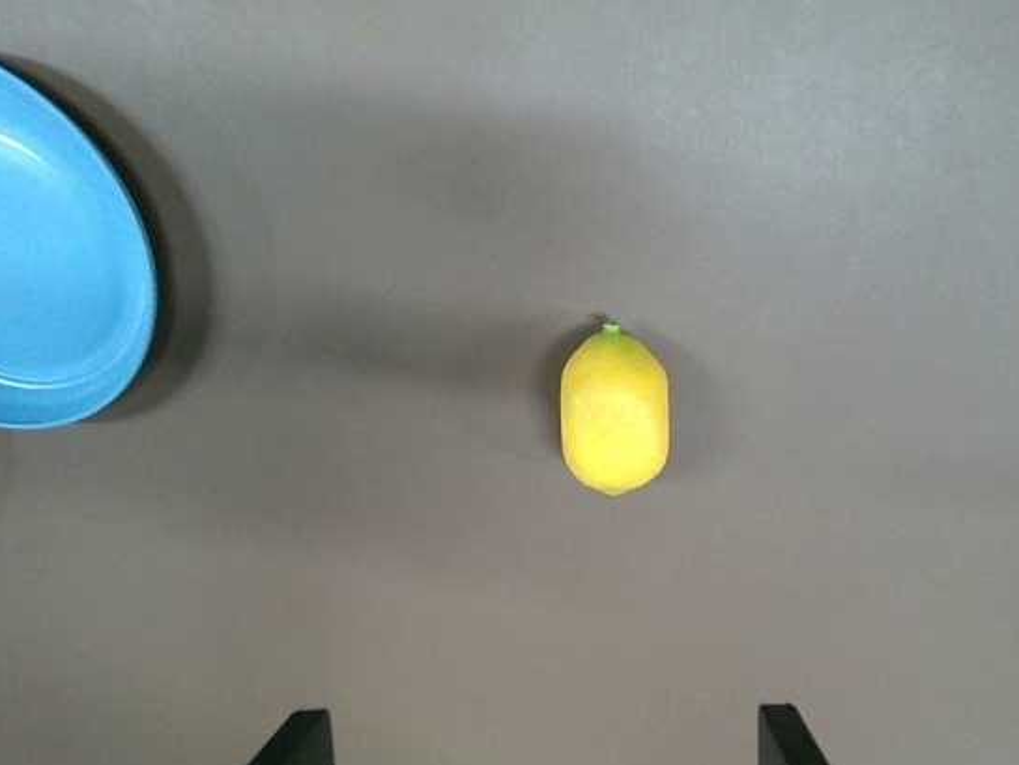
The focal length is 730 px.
- Set the gripper width for the lemon: how wide is it?
- Maybe 0.054 m.
- Depth to the blue plate, please.
- The depth is 0.386 m.
- Estimate, in the real 3D scene, the distance from the blue plate at (73, 260) to the lemon at (614, 382).
- It's about 0.300 m.
- Measure longest side of the lemon.
- Approximately 0.090 m.
